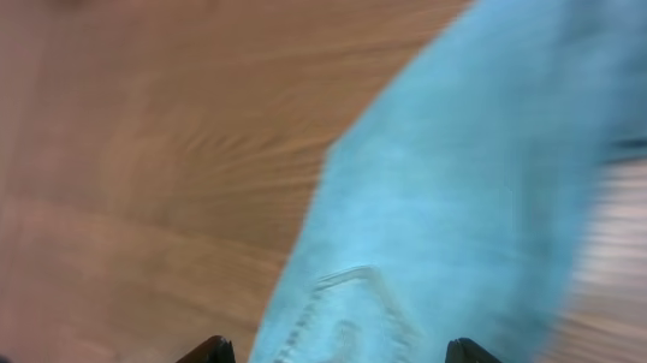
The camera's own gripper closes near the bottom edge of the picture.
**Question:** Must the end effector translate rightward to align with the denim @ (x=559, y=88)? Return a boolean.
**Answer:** true

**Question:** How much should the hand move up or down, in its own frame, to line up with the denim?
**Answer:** 4.3 centimetres up

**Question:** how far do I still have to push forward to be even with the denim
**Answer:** 18.3 centimetres

